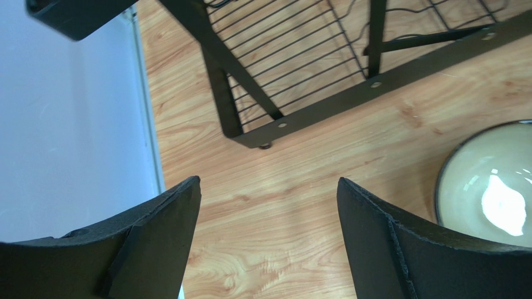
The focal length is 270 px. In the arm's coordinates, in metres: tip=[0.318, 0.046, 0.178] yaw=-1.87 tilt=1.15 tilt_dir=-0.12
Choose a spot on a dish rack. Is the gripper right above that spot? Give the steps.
Dish rack: at (305, 57)
Spot straight below the gripper: (323, 202)
Offset right in the picture ≈ -0.015 m
Offset up in the picture ≈ 0.181 m
Picture right, in the arm's axes = (cos(yaw), sin(yaw)) = (cos(-1.87), sin(-1.87)) = (-0.295, -0.956)
Picture up, in the arm's axes = (-sin(yaw), cos(yaw)) = (0.956, -0.295)
Move = offset right · picture right + offset up · picture up = -0.015 · (-0.295, -0.956) + 0.181 · (0.956, -0.295) = (0.177, -0.039) m
Goal = tip + move = (0.318, 0.046) + (0.177, -0.039) = (0.495, 0.007) m
Distance to move = √(0.177² + (-0.039)²) = 0.181 m
Lined up (within 0.02 m)? 0.181 ≥ 0.02, so no
